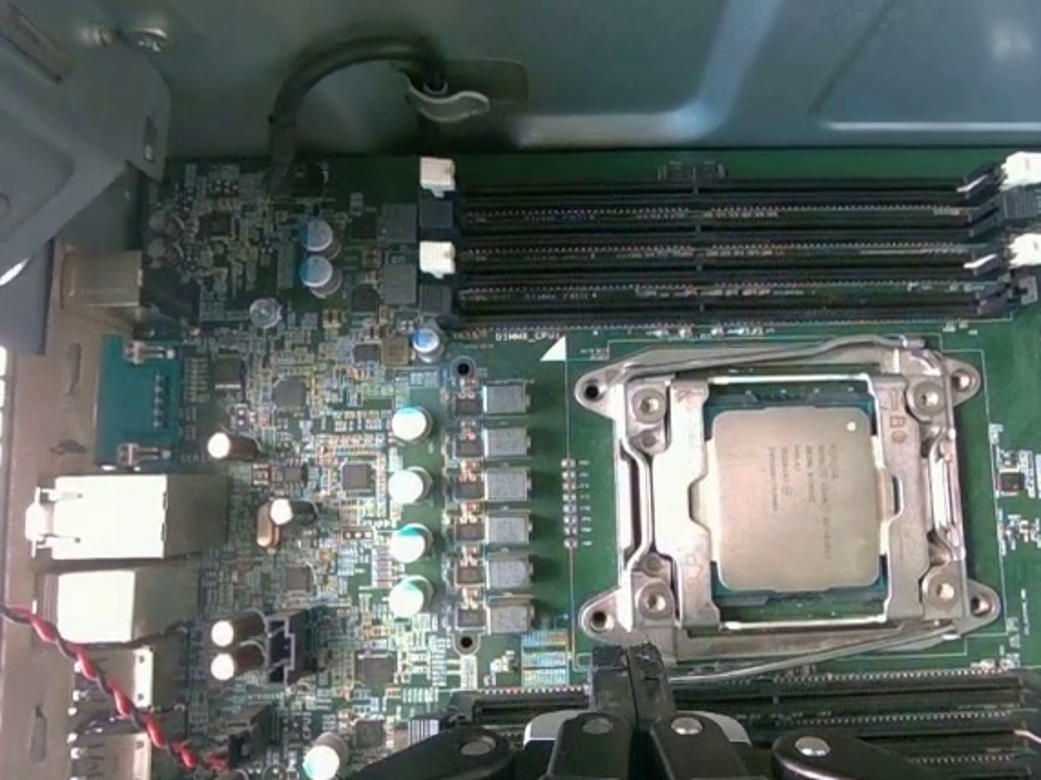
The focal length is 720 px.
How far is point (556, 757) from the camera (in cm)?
9.5
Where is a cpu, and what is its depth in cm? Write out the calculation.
Position in the image: (795, 492)
Endpoints: (779, 407), (793, 591)
Apparent size = √((793 - 779)² + (591 - 407)²) = 185 px
True size ≈ 4.3 cm
Distance = focal length · true size / apparent size = 720 · 4.3 / 185 = 16.7 cm
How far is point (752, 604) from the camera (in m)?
0.17
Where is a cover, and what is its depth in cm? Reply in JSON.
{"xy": [679, 505], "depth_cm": 17.1}
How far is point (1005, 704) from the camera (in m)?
0.17
